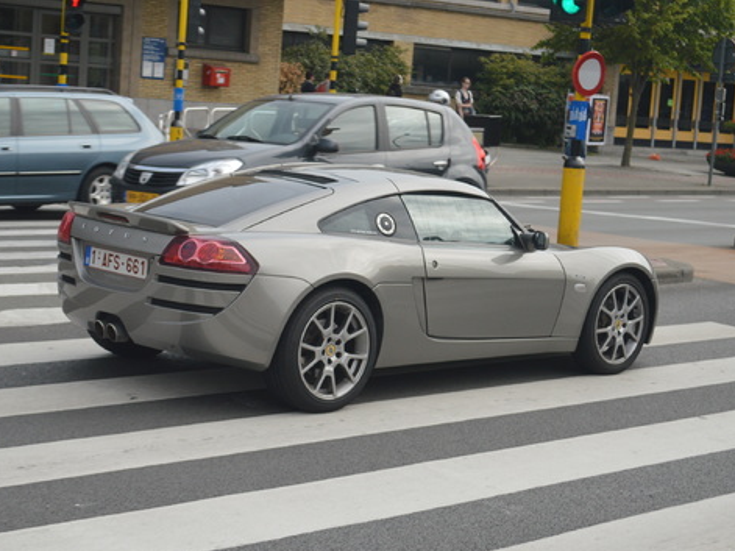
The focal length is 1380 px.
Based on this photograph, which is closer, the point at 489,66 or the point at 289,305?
the point at 289,305

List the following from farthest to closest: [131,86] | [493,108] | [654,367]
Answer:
[493,108]
[131,86]
[654,367]

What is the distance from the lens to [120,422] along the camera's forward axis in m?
6.88

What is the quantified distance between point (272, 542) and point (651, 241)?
1470 centimetres

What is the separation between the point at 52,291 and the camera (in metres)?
11.0

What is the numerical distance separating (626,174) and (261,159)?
26.3 m

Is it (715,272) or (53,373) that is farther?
(715,272)

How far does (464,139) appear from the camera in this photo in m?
16.0

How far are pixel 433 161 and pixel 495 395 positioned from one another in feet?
24.5

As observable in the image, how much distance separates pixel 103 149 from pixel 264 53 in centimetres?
1910

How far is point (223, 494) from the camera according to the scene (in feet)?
19.0

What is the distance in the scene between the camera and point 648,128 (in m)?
56.2

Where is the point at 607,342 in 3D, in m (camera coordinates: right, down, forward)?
(1.57, 0.44, 9.07)

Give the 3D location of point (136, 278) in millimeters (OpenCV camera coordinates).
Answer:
(-1228, 17, 7330)

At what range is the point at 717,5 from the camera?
39087 millimetres

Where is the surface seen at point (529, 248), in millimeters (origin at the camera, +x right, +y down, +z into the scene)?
(996, -163, 8533)

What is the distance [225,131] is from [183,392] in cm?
792

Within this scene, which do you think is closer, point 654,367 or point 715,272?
point 654,367

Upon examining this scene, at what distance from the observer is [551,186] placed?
95.5 ft

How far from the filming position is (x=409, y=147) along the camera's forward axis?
15.3 meters

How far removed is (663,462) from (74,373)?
3.35 metres

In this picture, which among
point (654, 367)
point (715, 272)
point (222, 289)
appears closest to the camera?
point (222, 289)

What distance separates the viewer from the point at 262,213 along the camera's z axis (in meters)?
7.61
